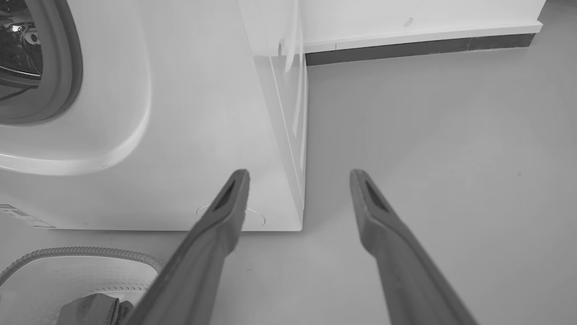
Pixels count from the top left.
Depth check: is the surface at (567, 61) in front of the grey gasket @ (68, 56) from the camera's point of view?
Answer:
No.
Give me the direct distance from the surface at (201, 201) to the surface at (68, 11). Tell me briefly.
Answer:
Estimated: 26 centimeters.
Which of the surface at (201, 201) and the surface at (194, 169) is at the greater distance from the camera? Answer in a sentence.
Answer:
The surface at (201, 201) is the farther one.
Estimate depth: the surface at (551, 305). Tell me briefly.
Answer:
Estimated at 35 centimeters.
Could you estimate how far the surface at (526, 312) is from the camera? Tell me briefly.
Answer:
Maybe 35 centimeters.
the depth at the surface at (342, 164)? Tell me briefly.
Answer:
About 57 centimeters.
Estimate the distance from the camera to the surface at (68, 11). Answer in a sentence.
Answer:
The depth is 19 centimeters.
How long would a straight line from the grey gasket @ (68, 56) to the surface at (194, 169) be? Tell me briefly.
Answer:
16 centimeters
